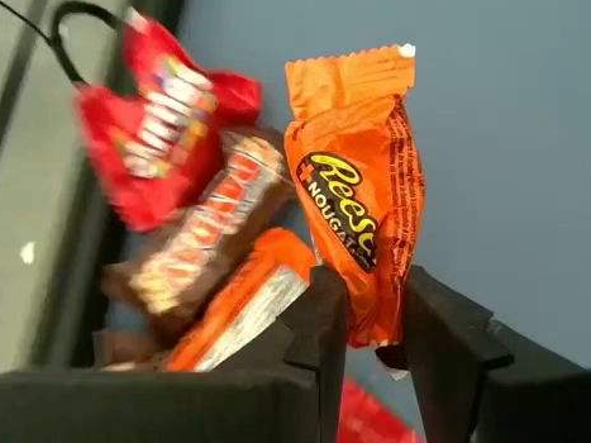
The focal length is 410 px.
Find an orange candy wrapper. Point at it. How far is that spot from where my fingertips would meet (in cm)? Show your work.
Where the fingertips would meet: pixel (376, 291), depth ~ 11.0 cm
Orange candy wrapper: pixel (353, 158), depth ~ 9.8 cm
Forward = object depth - fingertip depth = 9.8 - 11.0 = -1.2 cm
Right of the fingertips ~ -0.6 cm
Down from the fingertips ~ -3.4 cm
Total distance = sqrt(forward**2 + right**2 + down**2) = sqrt((-1.2)**2 + (-0.6)**2 + (-3.4)**2) = 3.7 cm
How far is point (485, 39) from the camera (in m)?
0.164
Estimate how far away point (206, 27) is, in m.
0.187
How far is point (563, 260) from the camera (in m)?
0.143
